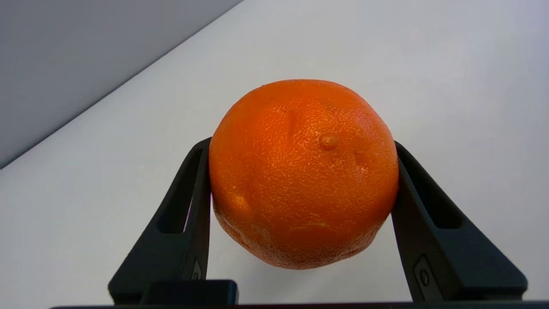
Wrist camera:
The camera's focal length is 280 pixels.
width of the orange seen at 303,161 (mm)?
About 63 mm across.

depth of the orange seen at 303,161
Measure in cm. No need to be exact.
It's roughly 8 cm from the lens.

